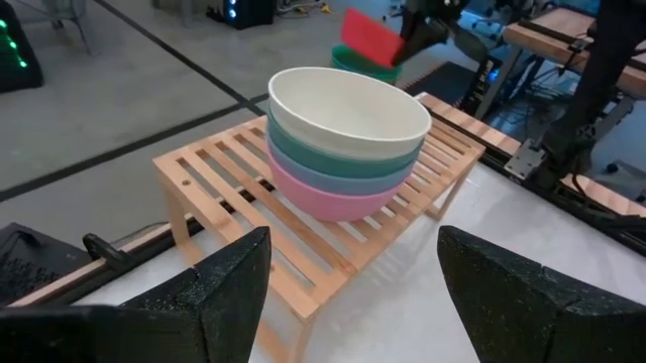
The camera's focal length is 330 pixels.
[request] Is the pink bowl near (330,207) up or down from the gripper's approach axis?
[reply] Down.
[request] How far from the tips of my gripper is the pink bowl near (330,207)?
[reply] Approximately 18.7 cm.
